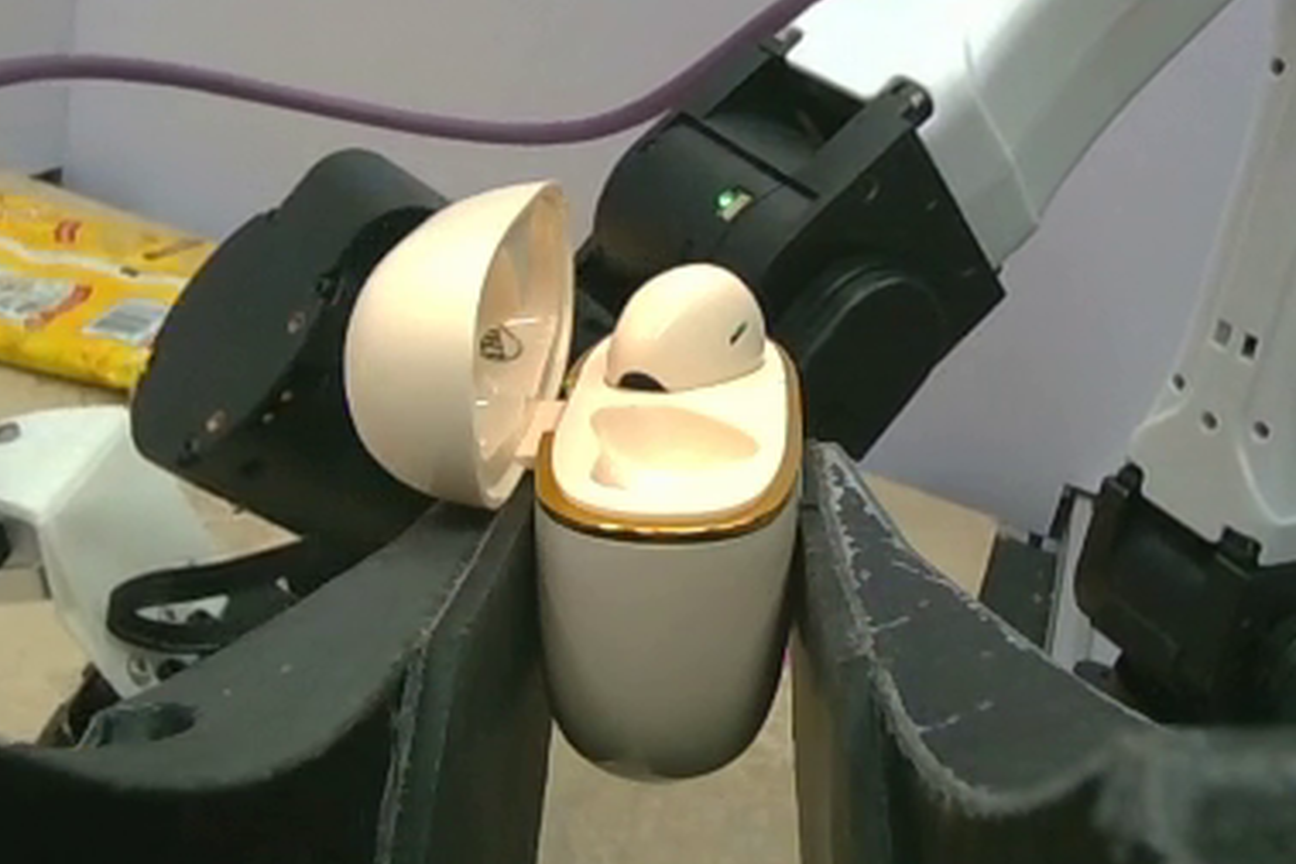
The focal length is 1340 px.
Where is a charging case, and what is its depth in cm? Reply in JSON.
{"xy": [670, 492], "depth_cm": 11.3}
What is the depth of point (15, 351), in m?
0.656
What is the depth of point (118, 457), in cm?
30.5
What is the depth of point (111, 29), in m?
0.923
